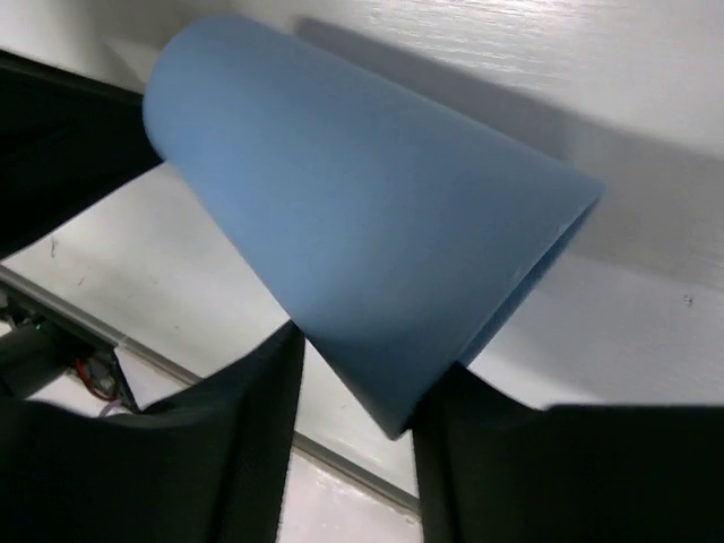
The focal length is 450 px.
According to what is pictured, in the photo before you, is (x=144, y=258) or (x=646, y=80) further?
(x=144, y=258)

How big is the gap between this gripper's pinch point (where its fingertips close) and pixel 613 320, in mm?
95

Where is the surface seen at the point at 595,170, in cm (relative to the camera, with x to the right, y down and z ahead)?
(7.2, -3.1, 14.1)

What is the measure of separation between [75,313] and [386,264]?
16.53 inches

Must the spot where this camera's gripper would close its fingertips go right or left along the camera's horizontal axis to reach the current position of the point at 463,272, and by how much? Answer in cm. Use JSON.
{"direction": "right", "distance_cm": 2.5}

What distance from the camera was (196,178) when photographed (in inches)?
5.42

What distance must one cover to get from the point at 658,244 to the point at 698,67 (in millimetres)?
53

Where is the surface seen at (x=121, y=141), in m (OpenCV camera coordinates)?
(-0.087, -0.044, 0.153)

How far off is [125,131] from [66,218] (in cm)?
3.6

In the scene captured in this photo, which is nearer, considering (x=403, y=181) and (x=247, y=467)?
(x=247, y=467)

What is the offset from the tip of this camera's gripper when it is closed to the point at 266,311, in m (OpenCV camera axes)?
(-0.057, 0.007, 0.114)

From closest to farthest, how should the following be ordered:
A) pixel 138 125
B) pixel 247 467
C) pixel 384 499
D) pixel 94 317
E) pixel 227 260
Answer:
pixel 247 467
pixel 138 125
pixel 227 260
pixel 384 499
pixel 94 317

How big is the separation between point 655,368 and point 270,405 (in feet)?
0.473

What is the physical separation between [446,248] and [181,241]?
0.221 meters

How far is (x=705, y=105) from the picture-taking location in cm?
12.0

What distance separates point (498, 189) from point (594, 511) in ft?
0.259

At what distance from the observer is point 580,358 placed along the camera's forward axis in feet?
0.577

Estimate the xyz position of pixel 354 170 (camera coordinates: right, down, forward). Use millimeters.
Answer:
(-4, -24, 108)

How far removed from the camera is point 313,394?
28.1 cm

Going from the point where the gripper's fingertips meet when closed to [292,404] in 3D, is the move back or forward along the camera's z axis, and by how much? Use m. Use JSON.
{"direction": "back", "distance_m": 0.030}

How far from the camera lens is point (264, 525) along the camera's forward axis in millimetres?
90

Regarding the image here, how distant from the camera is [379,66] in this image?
159 mm

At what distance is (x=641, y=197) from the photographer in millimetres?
138

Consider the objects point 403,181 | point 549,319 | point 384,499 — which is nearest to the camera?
point 403,181

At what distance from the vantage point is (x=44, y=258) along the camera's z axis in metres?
0.387

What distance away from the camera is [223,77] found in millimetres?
130

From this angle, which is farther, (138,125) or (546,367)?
(546,367)
